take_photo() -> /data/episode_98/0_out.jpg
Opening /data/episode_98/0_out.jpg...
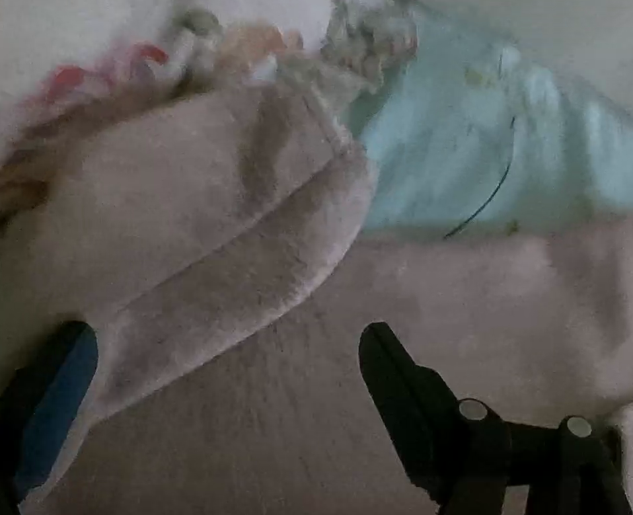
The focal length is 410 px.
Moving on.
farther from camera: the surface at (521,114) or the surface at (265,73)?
surface at (521,114)

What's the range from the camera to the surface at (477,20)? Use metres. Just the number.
0.297

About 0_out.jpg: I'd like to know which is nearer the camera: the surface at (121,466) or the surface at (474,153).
surface at (121,466)

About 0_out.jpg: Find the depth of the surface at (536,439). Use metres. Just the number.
0.074

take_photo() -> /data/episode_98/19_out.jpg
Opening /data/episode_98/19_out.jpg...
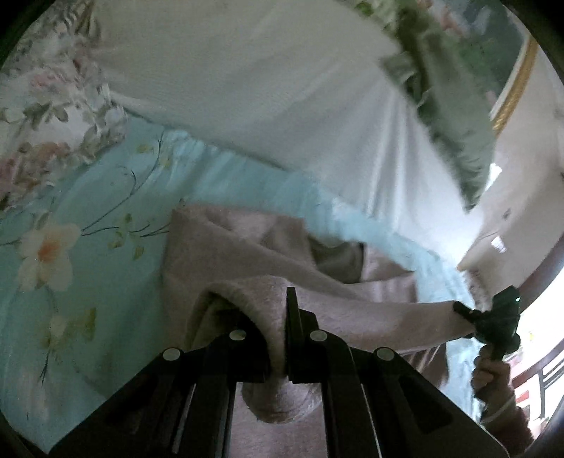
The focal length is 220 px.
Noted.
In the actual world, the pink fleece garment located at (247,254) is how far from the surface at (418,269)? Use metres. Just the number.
0.496

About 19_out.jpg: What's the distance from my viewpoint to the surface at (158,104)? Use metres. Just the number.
0.274

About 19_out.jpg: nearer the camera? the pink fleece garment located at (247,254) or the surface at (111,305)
surface at (111,305)

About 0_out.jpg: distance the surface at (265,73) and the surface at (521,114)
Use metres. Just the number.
0.203

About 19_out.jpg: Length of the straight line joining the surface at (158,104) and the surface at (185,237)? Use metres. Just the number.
0.248

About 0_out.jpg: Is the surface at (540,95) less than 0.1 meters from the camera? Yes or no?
No.

